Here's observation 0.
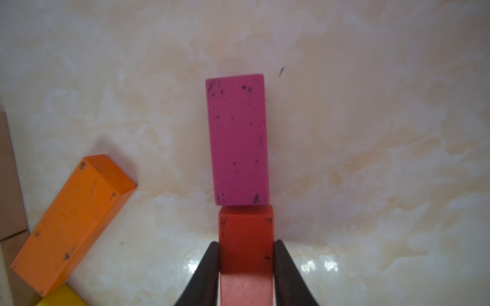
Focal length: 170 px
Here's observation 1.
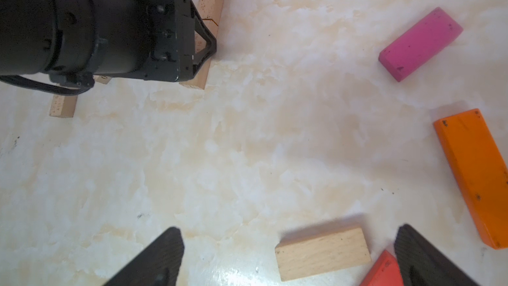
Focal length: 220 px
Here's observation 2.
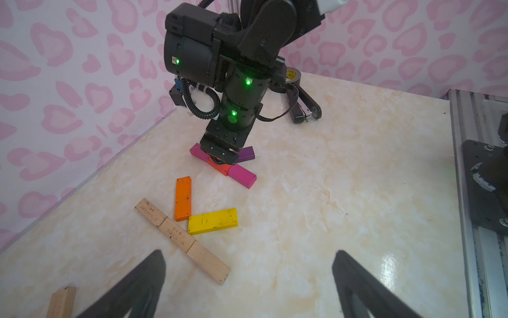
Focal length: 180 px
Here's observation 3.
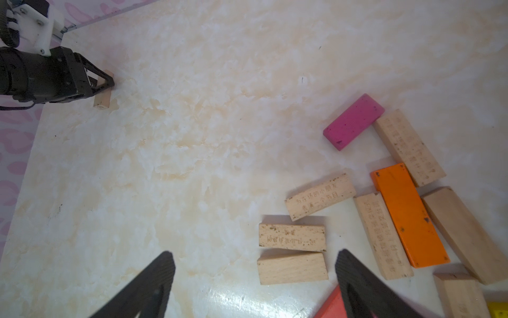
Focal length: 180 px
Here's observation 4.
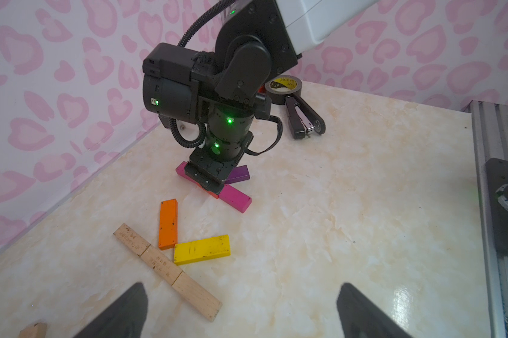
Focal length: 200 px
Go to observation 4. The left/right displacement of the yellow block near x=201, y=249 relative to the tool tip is 6.5 centimeters to the left.
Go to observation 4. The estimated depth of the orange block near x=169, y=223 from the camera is 36.3 centimeters.
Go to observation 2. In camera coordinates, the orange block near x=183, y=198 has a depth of 36.3 centimeters.
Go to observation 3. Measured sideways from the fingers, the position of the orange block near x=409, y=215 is 15.3 centimeters to the right.
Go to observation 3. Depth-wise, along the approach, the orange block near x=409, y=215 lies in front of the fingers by 7.1 centimeters.
